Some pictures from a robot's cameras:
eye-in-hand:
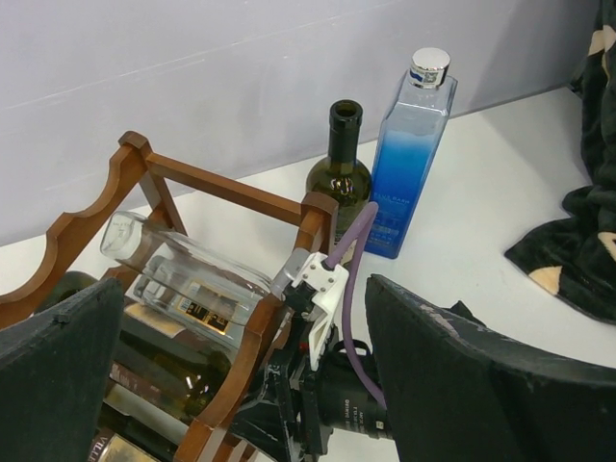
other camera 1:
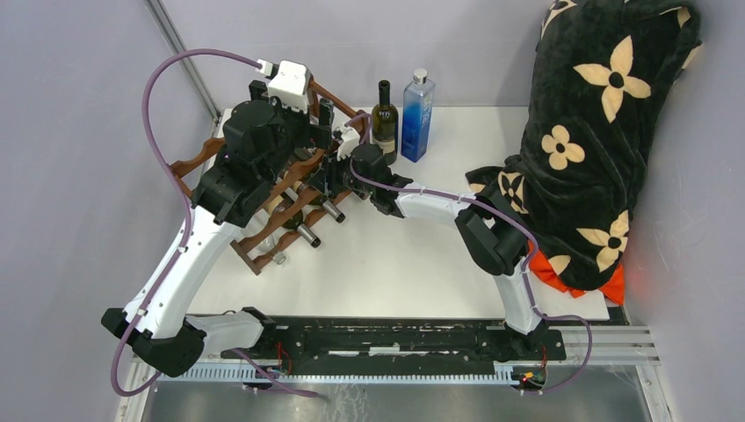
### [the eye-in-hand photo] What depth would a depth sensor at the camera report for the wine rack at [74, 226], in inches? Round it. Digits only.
15

